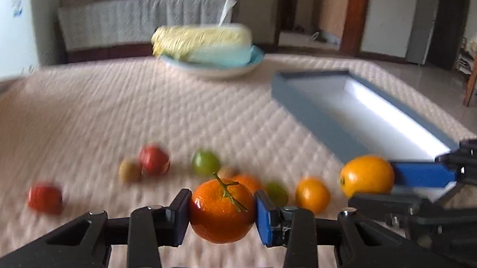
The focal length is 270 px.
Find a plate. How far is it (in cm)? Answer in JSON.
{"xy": [201, 71], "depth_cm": 45.2}
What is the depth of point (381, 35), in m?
2.46
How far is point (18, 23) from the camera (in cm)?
119.9
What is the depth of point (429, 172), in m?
0.13
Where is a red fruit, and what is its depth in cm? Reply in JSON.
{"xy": [155, 162], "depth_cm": 24.8}
